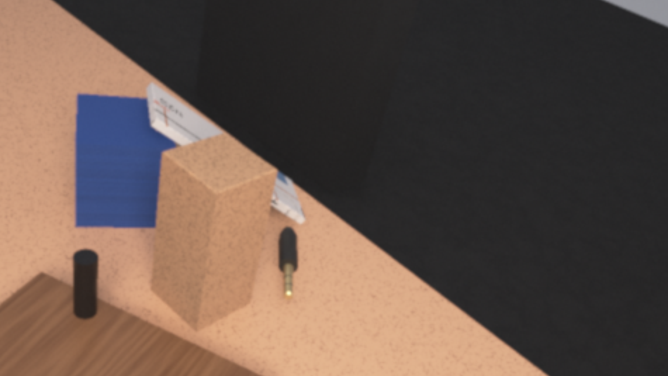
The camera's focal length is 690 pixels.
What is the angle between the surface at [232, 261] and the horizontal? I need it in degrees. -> 90°
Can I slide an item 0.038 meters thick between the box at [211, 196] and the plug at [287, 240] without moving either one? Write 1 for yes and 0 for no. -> 0
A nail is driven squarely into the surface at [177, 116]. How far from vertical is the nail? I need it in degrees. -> 34°
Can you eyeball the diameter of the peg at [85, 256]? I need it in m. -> 0.013 meters
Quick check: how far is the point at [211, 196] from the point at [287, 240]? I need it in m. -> 0.130 meters
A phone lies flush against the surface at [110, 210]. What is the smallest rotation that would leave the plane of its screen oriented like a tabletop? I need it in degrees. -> 90°
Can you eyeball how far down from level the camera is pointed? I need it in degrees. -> 32°
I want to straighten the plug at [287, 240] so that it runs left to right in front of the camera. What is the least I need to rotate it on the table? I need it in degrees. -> 87°
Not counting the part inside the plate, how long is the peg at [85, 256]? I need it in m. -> 0.039 meters
